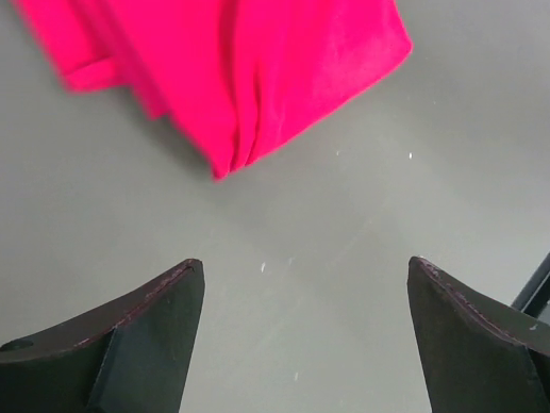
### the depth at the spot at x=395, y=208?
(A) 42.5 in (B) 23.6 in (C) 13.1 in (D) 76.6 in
C

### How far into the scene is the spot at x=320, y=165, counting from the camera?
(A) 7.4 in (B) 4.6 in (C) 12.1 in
C

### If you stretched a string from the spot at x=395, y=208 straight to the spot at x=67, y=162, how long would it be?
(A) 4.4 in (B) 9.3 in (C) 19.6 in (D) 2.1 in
B

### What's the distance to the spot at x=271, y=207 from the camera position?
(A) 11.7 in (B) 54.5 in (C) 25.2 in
A

